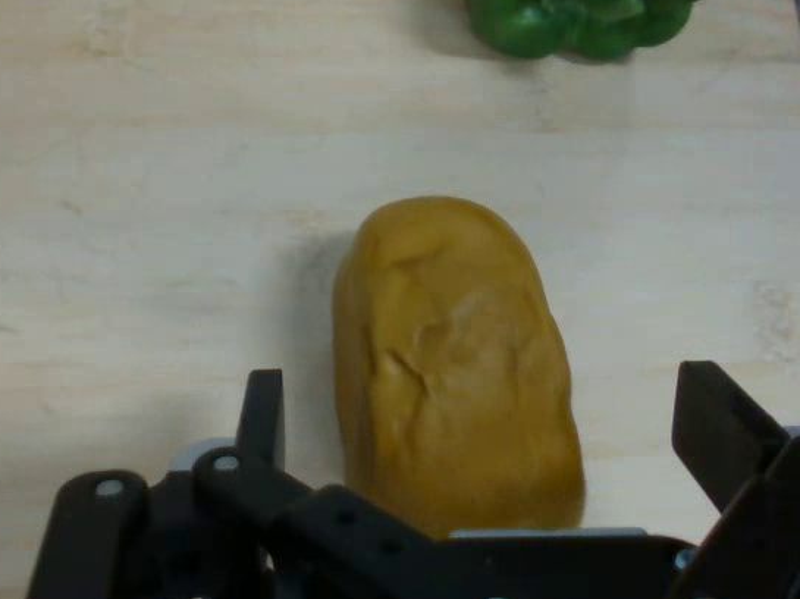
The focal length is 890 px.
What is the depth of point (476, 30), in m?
0.265
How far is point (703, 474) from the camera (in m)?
0.167
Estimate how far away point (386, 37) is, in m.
0.264
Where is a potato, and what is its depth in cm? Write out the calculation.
Location: (452, 376)
Opposite edges: (334, 384), (566, 352)
Size in the image = sqrt((566 - 334)^2 + (384 - 352)^2) = 234 px
Physical size: about 5.1 cm
Distance = focal length * physical size / size in the image = 890 * 5.1 / 234 = 19.4 cm
